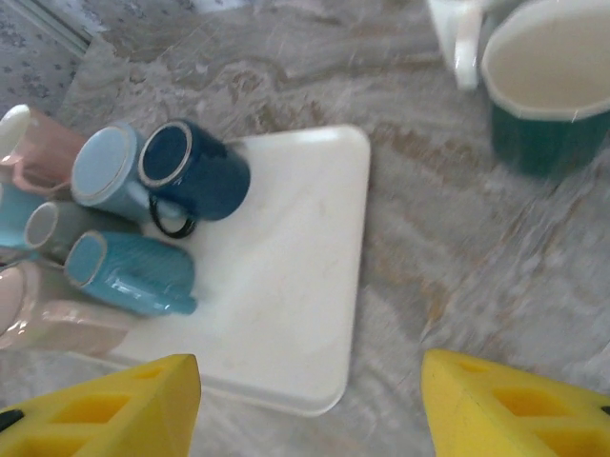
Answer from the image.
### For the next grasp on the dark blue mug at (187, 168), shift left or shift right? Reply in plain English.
Relative to the end effector, the dark blue mug at (187, 168) falls on the left.

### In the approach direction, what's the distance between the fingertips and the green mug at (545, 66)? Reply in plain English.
The approach-axis offset between the TCP and the green mug at (545, 66) is 0.170 m.

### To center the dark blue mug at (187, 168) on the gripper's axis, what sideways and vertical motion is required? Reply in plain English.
To line the gripper up with the dark blue mug at (187, 168) in its own frame, it should move 0.111 m left and 0.026 m down.

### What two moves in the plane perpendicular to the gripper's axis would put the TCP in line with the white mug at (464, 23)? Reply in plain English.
The alignment correction needed for the white mug at (464, 23) in the tool frame is 0.106 m right and 0.091 m up.

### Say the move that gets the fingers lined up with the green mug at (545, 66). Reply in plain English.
In its own frame, the gripper should go toward the green mug at (545, 66) by 0.142 m right and 0.066 m up.

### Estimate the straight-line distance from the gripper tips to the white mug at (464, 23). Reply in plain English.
Distance from the claw tips to the white mug at (464, 23) is estimated at 0.255 m.

